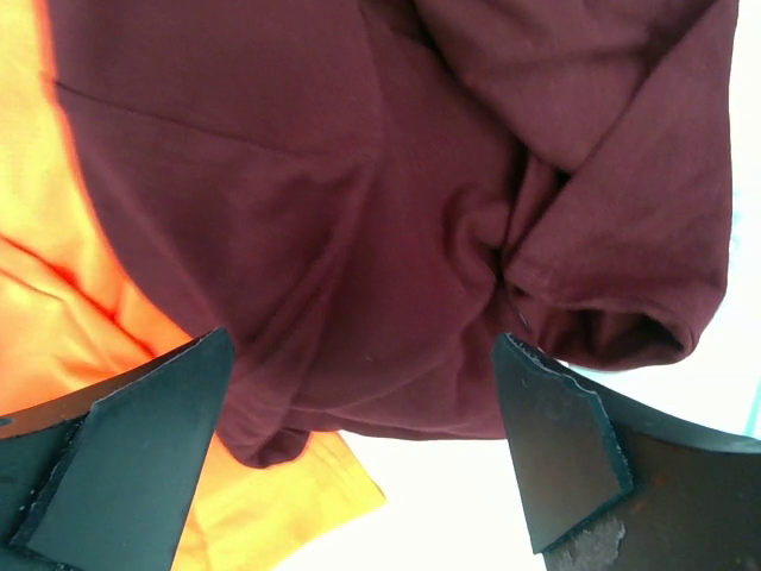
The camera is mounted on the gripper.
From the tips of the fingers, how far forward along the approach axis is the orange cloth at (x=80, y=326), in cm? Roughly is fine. roughly 6 cm
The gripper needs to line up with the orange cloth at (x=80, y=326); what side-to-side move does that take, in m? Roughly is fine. left by 0.16 m
